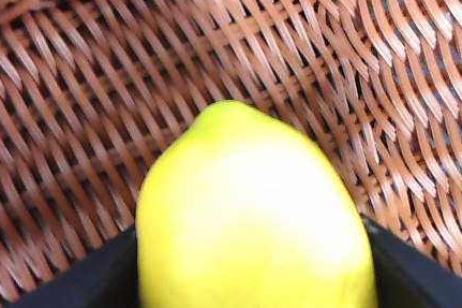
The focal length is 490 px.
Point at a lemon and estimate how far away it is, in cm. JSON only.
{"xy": [258, 249], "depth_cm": 9.2}
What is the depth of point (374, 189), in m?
0.160
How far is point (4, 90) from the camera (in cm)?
14.0
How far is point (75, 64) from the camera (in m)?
0.144
